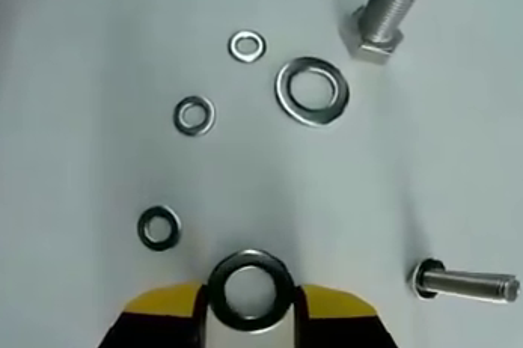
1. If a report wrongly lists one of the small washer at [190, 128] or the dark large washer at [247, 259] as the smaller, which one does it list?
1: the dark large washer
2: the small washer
1
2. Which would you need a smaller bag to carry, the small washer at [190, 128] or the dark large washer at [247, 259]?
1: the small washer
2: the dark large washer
1
